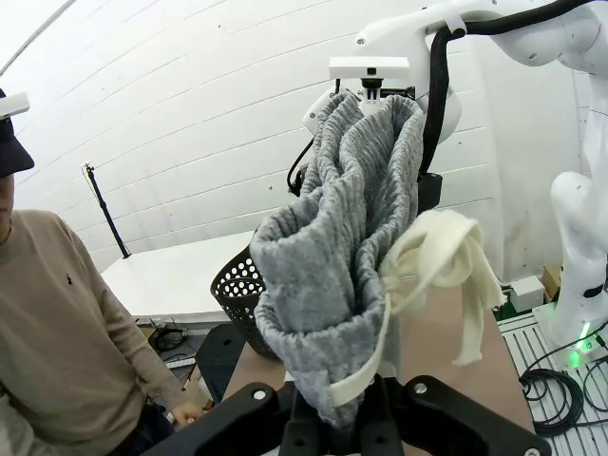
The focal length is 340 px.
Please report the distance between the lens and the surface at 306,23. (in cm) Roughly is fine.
Estimated at 143 centimeters.
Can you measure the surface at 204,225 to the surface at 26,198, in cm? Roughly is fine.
It comes to 168 centimeters.
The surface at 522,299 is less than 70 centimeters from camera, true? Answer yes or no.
No.
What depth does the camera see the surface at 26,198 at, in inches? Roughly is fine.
I'd estimate 83 inches.
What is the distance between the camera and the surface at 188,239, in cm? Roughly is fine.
Its depth is about 198 centimeters.
